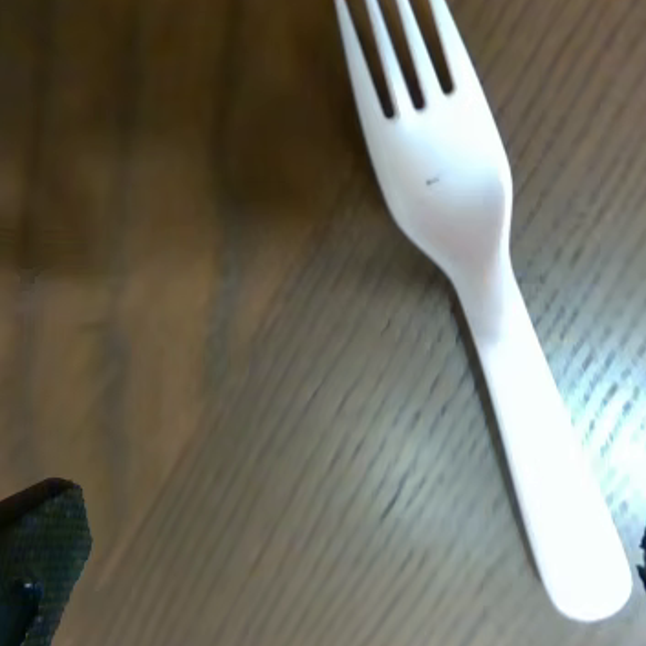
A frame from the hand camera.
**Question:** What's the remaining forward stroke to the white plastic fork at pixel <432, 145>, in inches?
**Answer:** 2.0 in in the pointing direction.

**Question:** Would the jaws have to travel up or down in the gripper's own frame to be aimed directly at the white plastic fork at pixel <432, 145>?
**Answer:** To aim directly at the white plastic fork at pixel <432, 145>, the end effector must shift, in its own frame, up.

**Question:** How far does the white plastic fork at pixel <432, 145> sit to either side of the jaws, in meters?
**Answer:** 0.014 m right to line up with the white plastic fork at pixel <432, 145>.

